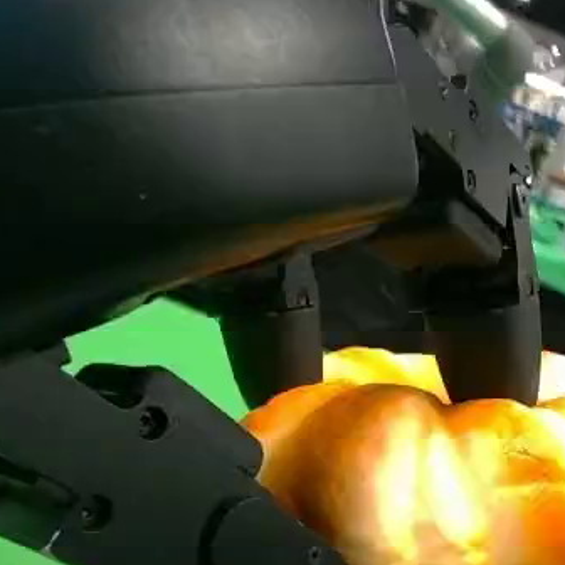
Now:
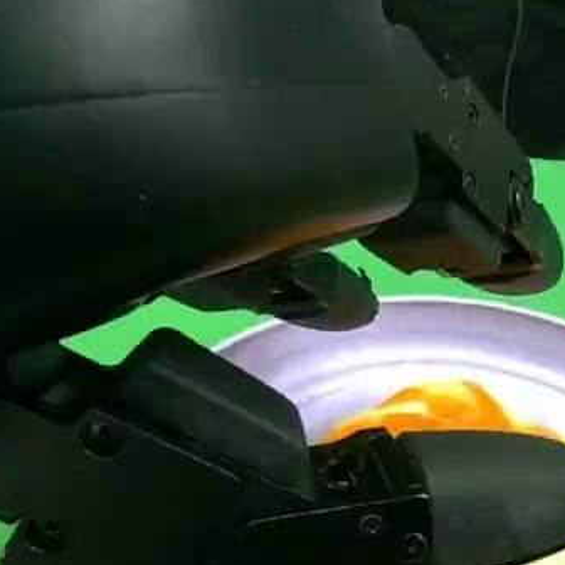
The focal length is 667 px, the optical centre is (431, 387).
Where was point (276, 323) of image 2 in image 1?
hidden
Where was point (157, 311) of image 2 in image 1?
hidden
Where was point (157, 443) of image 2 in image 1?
on the gripper
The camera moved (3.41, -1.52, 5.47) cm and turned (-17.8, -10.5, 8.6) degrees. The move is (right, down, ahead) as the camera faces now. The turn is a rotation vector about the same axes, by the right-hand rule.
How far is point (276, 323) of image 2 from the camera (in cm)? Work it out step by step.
Match in image 1: hidden, so can't triangulate
Depth by eye ≈ 22.4 cm
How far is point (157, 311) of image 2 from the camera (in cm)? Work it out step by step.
Match in image 1: hidden, so can't triangulate
Depth by eye ≈ 27.5 cm
